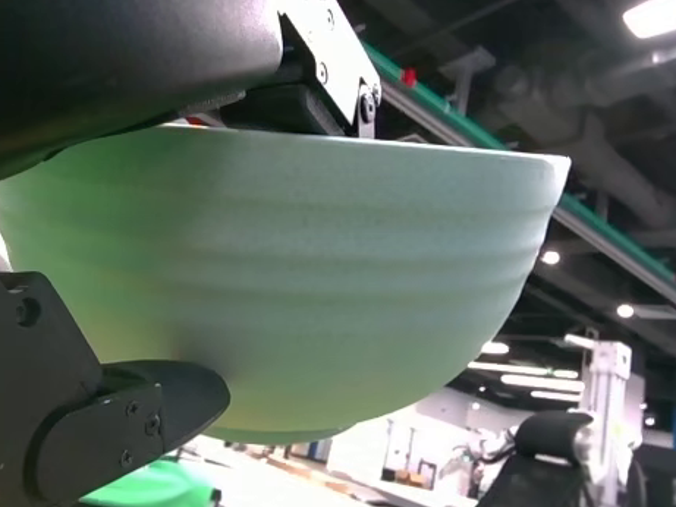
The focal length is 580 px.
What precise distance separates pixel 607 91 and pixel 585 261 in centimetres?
242.8

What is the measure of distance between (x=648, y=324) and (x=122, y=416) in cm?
709.9

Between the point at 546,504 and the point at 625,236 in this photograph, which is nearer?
the point at 546,504

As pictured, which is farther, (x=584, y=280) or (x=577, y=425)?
(x=584, y=280)

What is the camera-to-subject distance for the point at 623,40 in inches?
138.62

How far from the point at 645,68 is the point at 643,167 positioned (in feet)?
4.451

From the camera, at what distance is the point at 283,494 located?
137.1 cm

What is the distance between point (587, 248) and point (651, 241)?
50.7 centimetres

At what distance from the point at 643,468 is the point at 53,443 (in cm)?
339.4

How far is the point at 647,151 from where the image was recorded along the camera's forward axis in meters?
4.453

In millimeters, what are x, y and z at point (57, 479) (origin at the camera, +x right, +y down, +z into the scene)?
(-48, 39, 96)

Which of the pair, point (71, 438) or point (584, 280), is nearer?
point (71, 438)

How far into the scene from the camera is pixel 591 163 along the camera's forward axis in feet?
14.414

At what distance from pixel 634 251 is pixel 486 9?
2.651 metres

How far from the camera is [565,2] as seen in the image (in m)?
3.325

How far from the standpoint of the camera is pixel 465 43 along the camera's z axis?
379.3cm

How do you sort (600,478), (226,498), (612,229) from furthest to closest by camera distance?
(612,229) > (600,478) > (226,498)

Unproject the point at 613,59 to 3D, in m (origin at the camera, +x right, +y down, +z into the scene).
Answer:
(1.691, -1.197, 3.590)

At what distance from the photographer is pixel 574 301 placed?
21.223 feet

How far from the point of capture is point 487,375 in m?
6.708

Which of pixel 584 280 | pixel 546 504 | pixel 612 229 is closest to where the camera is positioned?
pixel 546 504

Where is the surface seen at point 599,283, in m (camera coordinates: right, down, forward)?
(2.552, 0.290, 5.832)

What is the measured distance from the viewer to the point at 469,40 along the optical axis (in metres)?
3.766
